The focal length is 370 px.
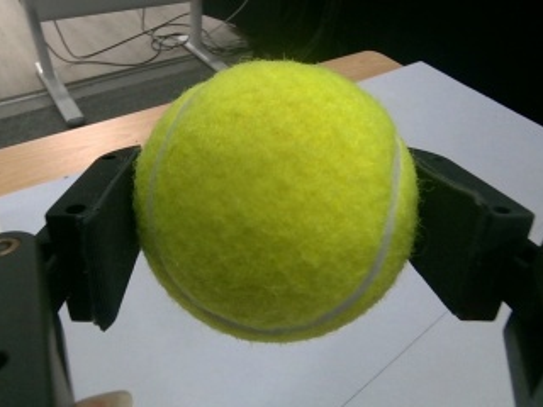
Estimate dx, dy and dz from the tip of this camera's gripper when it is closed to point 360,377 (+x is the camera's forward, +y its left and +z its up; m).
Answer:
(0.153, -0.065, -0.126)

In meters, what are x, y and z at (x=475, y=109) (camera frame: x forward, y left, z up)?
(0.574, -0.306, 0.142)

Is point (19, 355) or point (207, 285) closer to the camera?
point (19, 355)

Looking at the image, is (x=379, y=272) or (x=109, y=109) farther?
(x=109, y=109)

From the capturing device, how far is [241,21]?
2395mm

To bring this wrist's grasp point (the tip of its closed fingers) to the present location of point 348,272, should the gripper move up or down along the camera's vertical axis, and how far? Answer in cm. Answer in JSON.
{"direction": "down", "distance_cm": 1.9}

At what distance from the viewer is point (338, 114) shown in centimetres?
8.1

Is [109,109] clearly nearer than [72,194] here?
No

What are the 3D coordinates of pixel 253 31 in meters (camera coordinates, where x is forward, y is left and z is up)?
(2.305, 0.114, 1.082)

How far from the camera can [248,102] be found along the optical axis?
0.079 metres

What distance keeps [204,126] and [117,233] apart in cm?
3.3

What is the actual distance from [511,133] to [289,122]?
578mm

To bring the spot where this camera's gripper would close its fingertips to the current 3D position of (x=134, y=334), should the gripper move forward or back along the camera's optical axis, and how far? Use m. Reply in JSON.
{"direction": "forward", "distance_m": 0.147}

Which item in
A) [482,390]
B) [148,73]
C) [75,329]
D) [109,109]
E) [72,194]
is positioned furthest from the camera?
[148,73]

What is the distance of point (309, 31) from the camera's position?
1.827 meters

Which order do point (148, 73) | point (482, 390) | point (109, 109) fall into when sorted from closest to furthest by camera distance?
point (482, 390)
point (109, 109)
point (148, 73)

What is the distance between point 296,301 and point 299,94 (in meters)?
0.045

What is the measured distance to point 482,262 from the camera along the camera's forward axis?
0.081 metres

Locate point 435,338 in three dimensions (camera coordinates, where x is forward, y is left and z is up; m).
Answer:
(0.292, -0.126, -0.104)

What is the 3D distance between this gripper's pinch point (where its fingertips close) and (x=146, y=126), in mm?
398

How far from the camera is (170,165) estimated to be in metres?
0.081

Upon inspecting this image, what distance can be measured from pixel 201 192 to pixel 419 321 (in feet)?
0.906

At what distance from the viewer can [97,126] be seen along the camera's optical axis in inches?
17.55

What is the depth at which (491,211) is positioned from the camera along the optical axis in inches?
3.07

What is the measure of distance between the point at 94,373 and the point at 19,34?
2.422m

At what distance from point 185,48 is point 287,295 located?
7.550 ft

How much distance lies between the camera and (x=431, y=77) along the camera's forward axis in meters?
0.631
